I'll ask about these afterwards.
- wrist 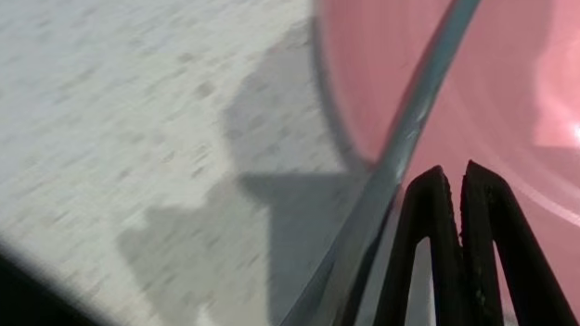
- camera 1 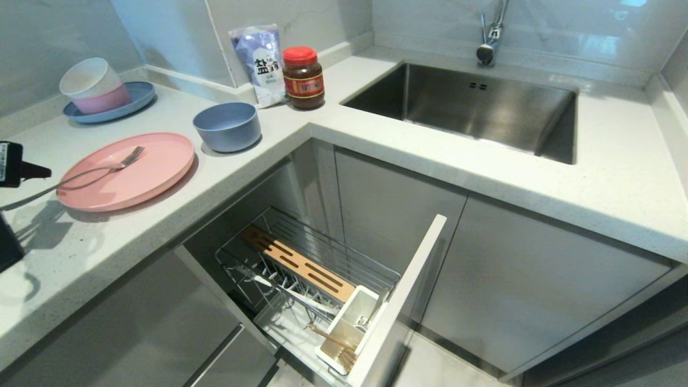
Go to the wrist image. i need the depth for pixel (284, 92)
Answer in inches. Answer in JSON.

{"value_in": 7.3}

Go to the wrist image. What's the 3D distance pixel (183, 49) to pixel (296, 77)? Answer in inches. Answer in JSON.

{"value_in": 1.4}

